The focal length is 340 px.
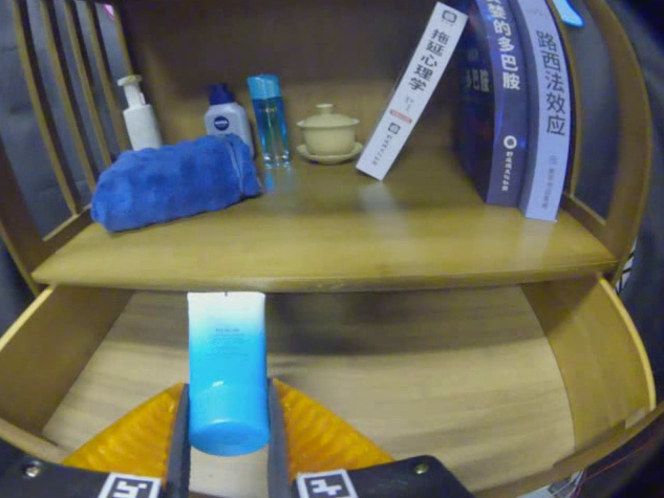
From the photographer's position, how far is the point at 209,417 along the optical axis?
0.104m

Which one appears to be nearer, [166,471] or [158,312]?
[166,471]

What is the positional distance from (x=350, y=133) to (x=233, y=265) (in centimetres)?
27.6

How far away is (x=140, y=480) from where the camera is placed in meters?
0.053

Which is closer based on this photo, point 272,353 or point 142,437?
point 142,437

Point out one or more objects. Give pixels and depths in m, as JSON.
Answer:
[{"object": "open wooden drawer", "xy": [391, 391], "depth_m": 0.267}, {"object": "saucer", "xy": [330, 158], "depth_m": 0.432}, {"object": "countertop", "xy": [328, 250], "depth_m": 0.259}, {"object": "white pump bottle", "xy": [138, 113], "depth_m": 0.380}, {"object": "blue cap", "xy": [221, 93], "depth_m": 0.414}, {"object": "light blue tube", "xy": [225, 369], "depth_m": 0.127}]

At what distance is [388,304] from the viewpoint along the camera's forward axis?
14.14 inches

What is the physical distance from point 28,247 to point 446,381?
40.9cm

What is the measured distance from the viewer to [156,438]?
0.083 metres

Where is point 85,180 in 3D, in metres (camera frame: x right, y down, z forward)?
(-0.287, -0.100, 0.326)

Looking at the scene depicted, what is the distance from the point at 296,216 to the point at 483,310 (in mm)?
232

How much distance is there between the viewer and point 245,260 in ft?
0.814

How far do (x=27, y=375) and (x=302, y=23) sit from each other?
0.599 meters

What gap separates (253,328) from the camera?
14.6cm

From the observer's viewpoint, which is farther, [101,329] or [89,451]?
[101,329]

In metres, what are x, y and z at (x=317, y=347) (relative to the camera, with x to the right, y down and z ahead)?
(-0.010, 0.104, 0.308)

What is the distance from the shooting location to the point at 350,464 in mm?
80

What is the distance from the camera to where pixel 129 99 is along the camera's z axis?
36.8 centimetres
